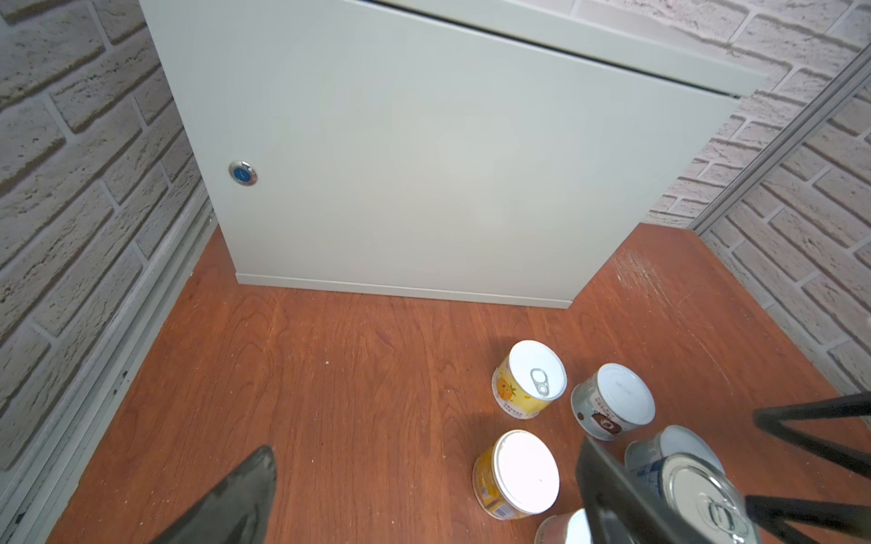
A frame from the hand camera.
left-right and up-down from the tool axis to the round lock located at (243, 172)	left 18.8 centimeters / up 4.1 centimeters
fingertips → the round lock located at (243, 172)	33.5 centimeters
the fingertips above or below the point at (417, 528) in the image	above
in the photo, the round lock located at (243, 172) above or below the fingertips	above
